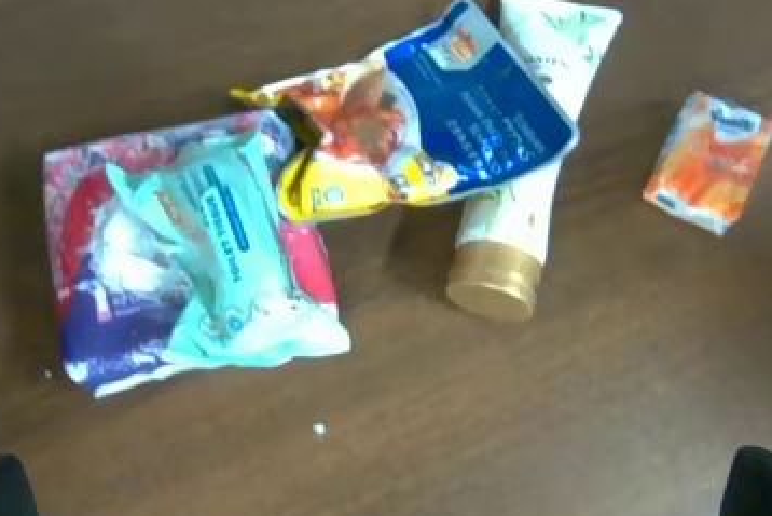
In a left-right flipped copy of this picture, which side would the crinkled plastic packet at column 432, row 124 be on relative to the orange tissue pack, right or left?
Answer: right
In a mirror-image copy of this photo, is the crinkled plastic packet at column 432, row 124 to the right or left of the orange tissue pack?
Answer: right
